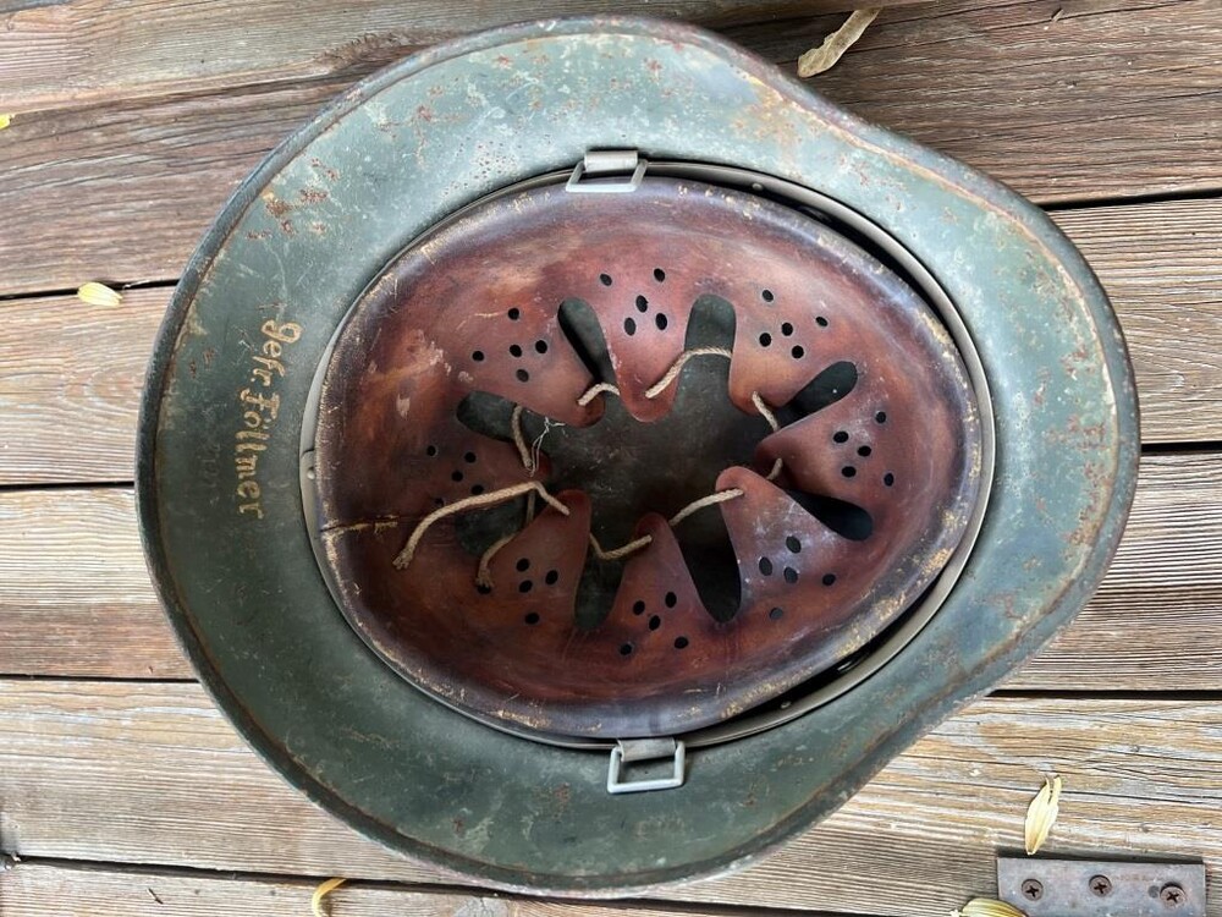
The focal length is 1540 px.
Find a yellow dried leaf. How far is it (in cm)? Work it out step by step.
Pixel: (1042, 814)
Opposite edges: (1029, 855), (1055, 777)
Apparent span = √((1055 - 1029)² + (855 - 777)²) = 82 px
Real span ≈ 2.8 cm
Distance from the camera = focal length × real span / apparent span = 1540 × 2.8 / 82 = 52.6 cm
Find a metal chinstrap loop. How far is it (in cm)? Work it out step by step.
Pixel: (607, 171)
Opposite edges: (565, 185), (648, 164)
Apparent span = √((648 - 565)² + (185 - 164)²) = 86 px
Real span ≈ 2.5 cm
Distance from the camera = focal length × real span / apparent span = 1540 × 2.5 / 86 = 44.8 cm
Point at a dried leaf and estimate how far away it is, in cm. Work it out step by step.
Pixel: (836, 44)
Opposite edges: (798, 75), (876, 9)
Apparent span = √((876 - 798)² + (75 - 9)²) = 102 px
Real span ≈ 3.3 cm
Distance from the camera = focal length × real span / apparent span = 1540 × 3.3 / 102 = 49.8 cm
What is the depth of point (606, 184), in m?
0.45
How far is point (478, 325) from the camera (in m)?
0.49
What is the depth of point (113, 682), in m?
0.58
